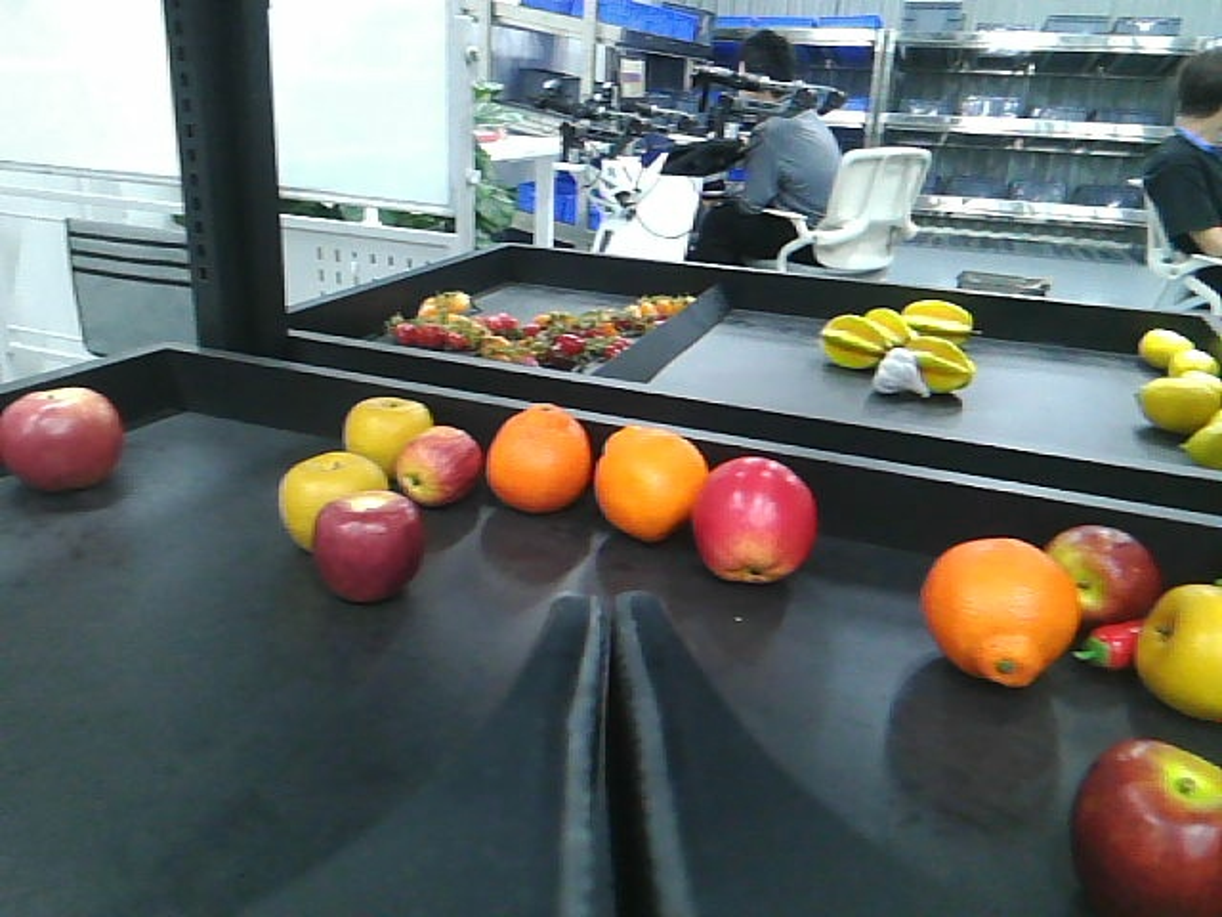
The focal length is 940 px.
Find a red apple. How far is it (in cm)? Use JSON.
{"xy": [753, 514], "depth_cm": 69.8}
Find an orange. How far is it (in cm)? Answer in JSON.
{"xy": [999, 602], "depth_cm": 59.6}
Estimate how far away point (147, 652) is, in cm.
61.6
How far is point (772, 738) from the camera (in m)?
0.563
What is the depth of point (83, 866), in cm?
44.9
